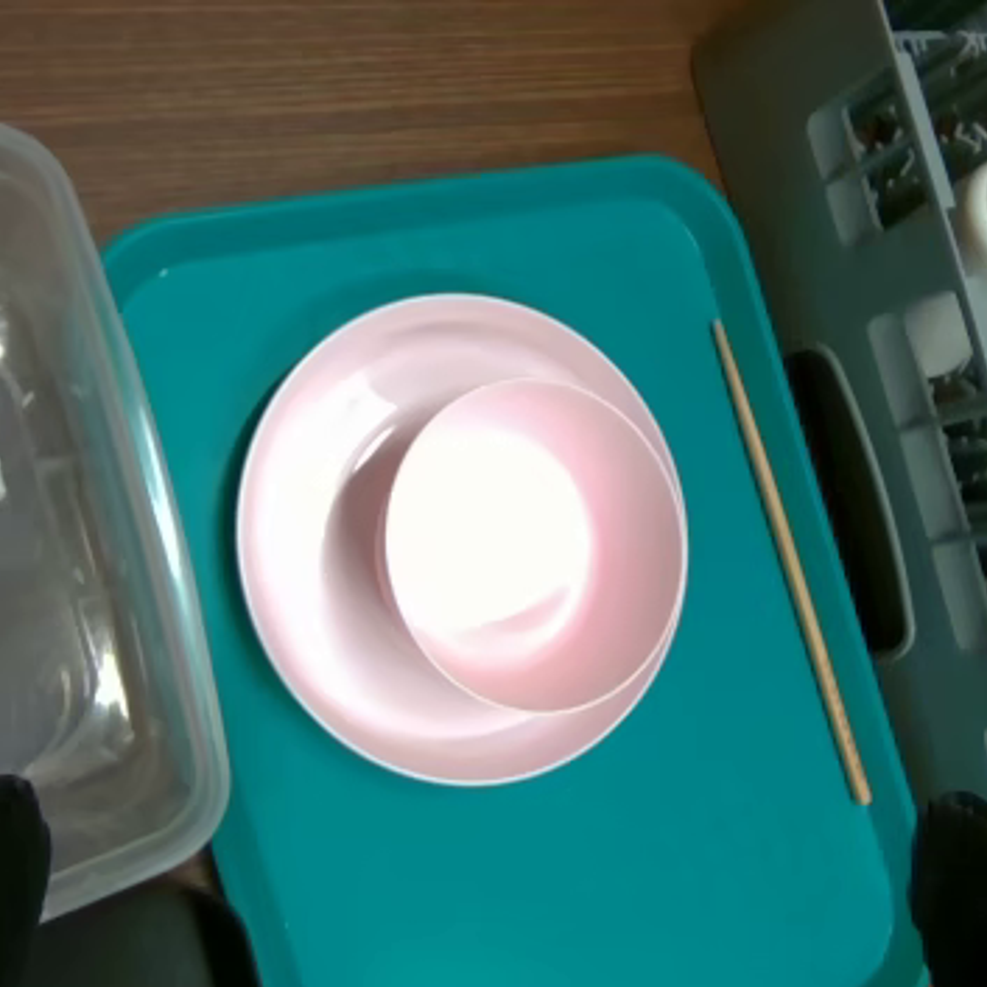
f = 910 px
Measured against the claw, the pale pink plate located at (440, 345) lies left.
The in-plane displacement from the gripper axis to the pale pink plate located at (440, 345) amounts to 2 centimetres left and 3 centimetres down.
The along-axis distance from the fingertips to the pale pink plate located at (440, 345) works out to 28 centimetres.
